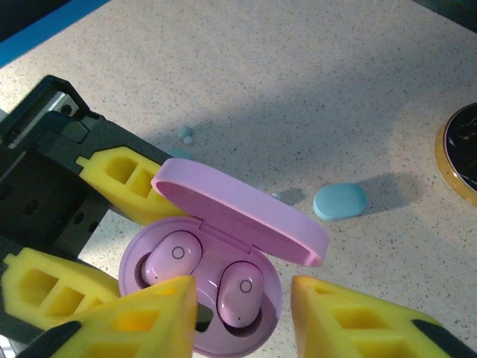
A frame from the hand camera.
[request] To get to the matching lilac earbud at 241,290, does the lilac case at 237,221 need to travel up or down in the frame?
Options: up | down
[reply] down
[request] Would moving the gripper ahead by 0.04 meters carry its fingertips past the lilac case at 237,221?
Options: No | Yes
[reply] Yes
